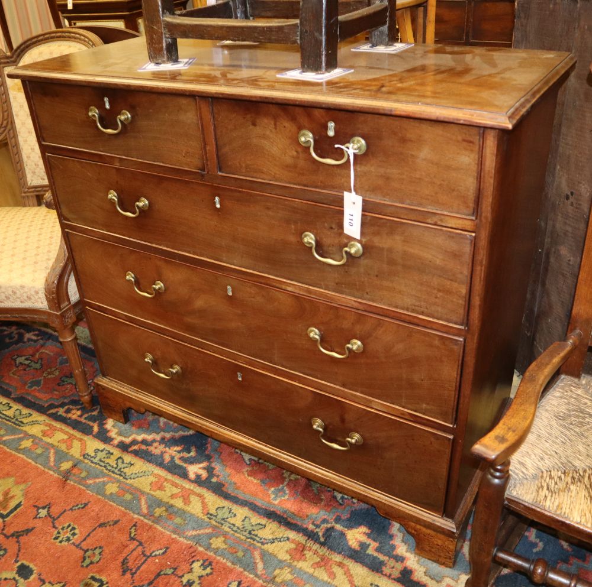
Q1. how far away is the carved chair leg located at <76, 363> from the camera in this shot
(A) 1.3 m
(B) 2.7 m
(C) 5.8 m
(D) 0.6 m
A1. B

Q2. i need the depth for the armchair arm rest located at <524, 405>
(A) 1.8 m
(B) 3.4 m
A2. A

